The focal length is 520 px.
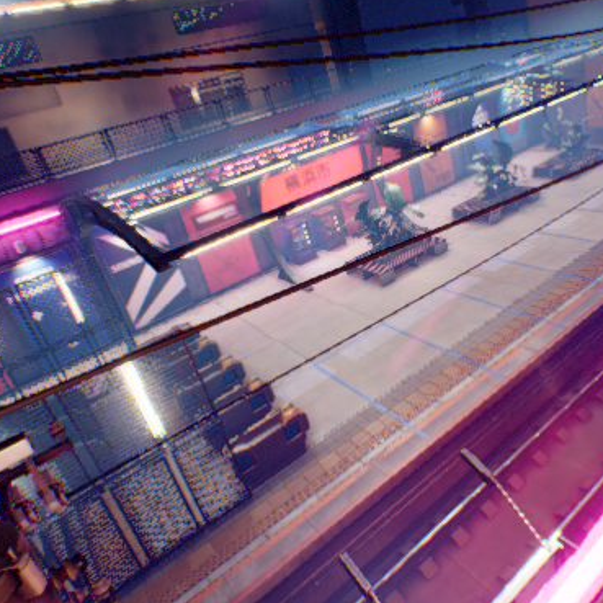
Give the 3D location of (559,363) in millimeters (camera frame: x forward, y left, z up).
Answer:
(15170, -7946, -1903)

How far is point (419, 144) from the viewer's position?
510 inches

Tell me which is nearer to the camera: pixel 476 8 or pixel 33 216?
pixel 33 216

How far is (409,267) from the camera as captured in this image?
889 inches

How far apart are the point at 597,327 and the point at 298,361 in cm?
1007

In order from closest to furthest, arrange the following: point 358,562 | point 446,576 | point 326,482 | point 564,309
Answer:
point 446,576 → point 358,562 → point 326,482 → point 564,309

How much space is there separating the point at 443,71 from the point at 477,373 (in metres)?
21.5

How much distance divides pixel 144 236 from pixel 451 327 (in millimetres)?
10575

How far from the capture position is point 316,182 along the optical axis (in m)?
26.5

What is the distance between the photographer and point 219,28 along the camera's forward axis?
42753 millimetres

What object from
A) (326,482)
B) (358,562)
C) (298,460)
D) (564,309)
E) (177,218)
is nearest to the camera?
(358,562)

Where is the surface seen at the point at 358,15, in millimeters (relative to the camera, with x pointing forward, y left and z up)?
(35848, -4169, 20501)

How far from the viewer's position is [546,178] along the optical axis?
27891 mm

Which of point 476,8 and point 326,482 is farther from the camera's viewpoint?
point 476,8

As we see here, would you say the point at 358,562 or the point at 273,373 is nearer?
the point at 358,562

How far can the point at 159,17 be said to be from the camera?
40.4 metres

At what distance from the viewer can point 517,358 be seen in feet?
48.7

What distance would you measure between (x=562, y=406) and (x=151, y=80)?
38593 millimetres

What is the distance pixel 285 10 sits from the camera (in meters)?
44.7

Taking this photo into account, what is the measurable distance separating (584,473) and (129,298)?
1867 centimetres

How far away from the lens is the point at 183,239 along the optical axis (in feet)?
79.8

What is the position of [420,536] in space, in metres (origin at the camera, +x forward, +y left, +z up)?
(12.33, -2.86, -5.46)

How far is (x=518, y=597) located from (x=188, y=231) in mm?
22068
